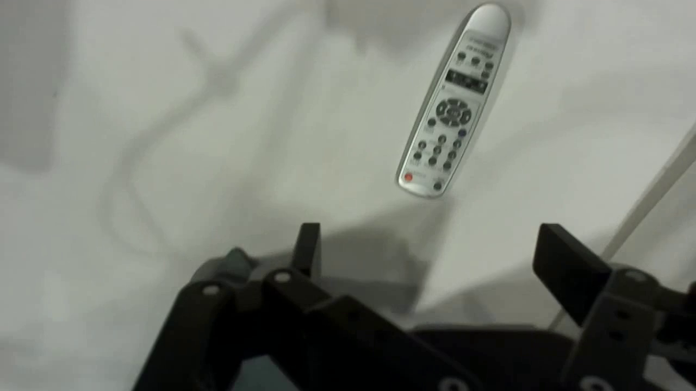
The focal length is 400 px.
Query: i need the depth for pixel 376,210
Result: about 38.1 cm
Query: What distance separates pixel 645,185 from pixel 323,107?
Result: about 30.1 cm
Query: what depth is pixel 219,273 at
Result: about 39.3 cm
